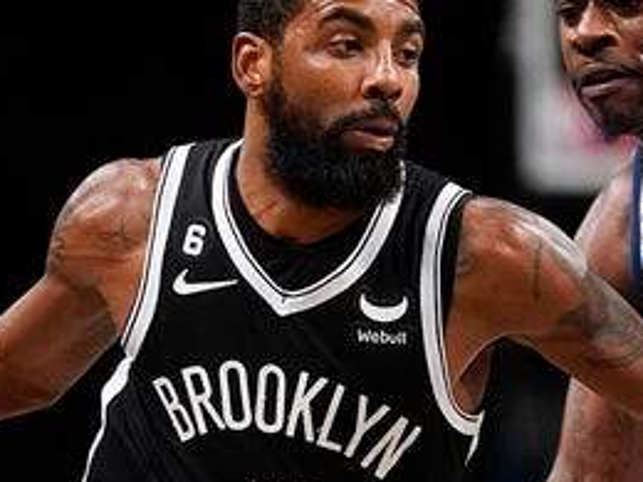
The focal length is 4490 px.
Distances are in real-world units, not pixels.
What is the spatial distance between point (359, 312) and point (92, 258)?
668 mm

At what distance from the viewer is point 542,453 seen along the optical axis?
69.8ft

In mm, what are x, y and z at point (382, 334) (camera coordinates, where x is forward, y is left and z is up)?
(7770, -105, -163)

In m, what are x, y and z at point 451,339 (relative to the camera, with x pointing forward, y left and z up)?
(7.84, -0.23, -0.17)

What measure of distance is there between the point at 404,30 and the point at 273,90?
11.7 inches

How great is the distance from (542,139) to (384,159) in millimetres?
8204

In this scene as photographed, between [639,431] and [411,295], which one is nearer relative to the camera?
[411,295]

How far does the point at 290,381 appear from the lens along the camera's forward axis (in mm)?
7780

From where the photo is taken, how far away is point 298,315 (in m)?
7.83

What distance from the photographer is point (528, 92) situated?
15947 mm

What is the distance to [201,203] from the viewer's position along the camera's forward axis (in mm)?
8112

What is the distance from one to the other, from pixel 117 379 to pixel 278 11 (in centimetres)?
80

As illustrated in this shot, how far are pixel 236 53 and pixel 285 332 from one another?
612 mm

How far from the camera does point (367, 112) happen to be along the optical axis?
25.5 feet

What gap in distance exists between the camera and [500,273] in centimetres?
776

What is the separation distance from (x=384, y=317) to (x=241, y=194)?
470 mm

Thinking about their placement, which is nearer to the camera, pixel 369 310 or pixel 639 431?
pixel 369 310

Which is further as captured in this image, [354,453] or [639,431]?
[639,431]

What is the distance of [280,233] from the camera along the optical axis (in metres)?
7.98

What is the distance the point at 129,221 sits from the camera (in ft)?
26.8

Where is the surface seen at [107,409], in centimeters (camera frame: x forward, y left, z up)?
(837, 40, -31)
